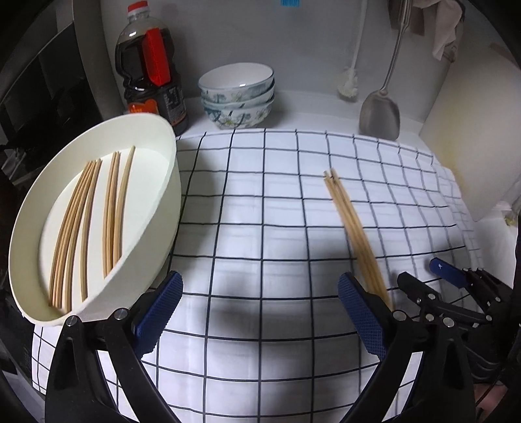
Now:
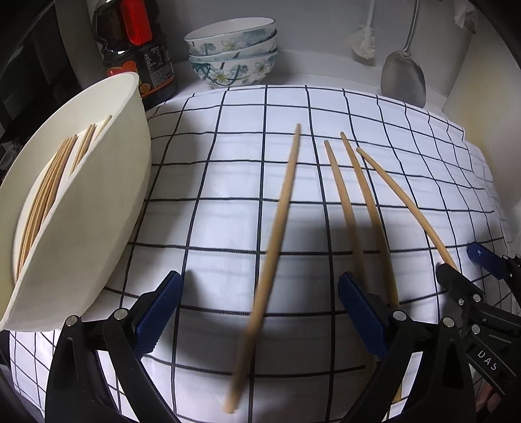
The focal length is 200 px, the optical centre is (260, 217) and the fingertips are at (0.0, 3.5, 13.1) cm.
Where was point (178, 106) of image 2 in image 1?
[194, 145]
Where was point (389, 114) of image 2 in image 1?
[362, 151]
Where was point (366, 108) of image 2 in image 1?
[343, 147]
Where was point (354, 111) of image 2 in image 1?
[333, 151]
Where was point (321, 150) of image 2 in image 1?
[307, 186]
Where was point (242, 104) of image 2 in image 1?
[246, 147]
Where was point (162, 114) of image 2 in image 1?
[181, 150]
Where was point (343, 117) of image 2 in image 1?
[324, 157]
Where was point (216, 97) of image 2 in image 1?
[225, 139]
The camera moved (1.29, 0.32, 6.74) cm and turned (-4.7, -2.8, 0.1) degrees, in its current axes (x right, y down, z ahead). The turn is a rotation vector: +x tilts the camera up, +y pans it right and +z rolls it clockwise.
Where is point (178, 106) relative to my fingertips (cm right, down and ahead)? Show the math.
Same point in image 1: (194, 145)
Lens distortion: too large to triangulate
Estimated depth ≈ 19.6 cm
Right of the camera ≈ -9.7 cm
Down from the camera ≈ -13.1 cm
From the fingertips = (right, down, depth) - fingertips = (-9.7, -13.1, 19.6) - (0.0, 3.5, 13.1) = (-9.7, -16.6, 6.5) cm
Between the fingers? no
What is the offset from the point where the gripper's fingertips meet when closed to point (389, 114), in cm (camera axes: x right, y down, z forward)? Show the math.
Same point in image 1: (362, 151)
Lens distortion: too large to triangulate
Estimated depth ≈ 18.8 cm
Right of the camera ≈ 16.1 cm
Down from the camera ≈ -12.9 cm
From the fingertips = (right, down, depth) - fingertips = (16.1, -12.9, 18.8) - (0.0, 3.5, 13.1) = (16.1, -16.4, 5.7) cm
Between the fingers? no
